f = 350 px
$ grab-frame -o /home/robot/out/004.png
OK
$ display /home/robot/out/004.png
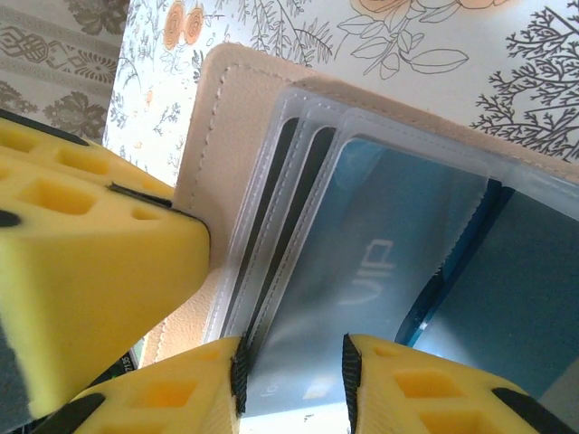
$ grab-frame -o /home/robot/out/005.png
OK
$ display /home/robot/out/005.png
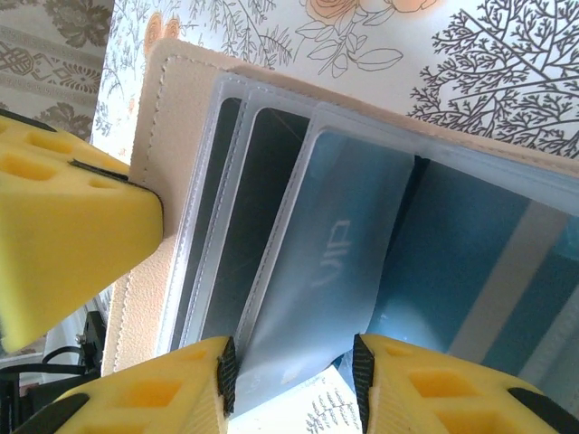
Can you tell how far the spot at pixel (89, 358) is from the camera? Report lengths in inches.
About 13.8 inches from the camera.
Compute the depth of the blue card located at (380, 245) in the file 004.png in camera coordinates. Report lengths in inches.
About 3.5 inches.
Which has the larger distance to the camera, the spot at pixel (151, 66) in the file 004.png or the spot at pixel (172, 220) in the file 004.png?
The spot at pixel (151, 66) in the file 004.png is further.
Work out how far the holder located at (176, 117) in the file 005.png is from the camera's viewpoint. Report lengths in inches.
Its depth is about 3.2 inches.
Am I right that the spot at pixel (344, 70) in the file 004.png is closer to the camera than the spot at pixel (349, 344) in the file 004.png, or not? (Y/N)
N
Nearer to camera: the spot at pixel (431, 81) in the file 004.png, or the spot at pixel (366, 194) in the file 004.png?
The spot at pixel (366, 194) in the file 004.png sits closer.
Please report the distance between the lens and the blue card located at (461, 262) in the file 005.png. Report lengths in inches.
About 4.0 inches from the camera.
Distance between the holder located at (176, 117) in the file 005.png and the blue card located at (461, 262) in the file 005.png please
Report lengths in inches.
3.4 inches or so.
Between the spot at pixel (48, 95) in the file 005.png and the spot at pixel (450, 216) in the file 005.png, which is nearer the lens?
the spot at pixel (450, 216) in the file 005.png
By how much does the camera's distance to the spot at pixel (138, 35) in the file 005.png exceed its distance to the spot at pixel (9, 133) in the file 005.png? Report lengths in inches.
I'd say 9.7 inches.
